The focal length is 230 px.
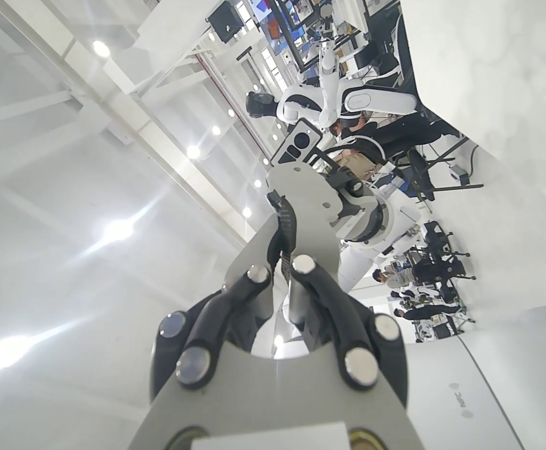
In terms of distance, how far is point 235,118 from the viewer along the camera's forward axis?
6242 mm

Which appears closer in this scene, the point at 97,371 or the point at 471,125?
the point at 471,125

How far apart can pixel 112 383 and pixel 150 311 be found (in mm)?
1096

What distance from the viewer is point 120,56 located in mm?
4137

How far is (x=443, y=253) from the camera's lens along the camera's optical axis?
3206 mm

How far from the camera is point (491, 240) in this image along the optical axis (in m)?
2.078

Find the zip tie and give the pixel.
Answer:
[275,198]

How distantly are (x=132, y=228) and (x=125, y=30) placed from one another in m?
4.038

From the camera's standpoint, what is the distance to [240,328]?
8.1cm

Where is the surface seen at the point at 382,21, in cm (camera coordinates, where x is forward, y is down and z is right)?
(186.5, -187.7, 101.3)

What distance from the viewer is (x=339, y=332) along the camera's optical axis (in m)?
0.065

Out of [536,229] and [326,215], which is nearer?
[326,215]

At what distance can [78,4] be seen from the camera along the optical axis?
387.7 centimetres

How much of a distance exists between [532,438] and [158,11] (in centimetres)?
620.8

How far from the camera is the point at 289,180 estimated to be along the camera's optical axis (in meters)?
0.159

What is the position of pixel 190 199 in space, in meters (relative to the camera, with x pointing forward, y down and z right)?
(5.467, -0.644, -1.972)

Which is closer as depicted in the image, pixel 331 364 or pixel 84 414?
pixel 331 364

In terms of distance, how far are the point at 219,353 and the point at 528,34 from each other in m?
0.292
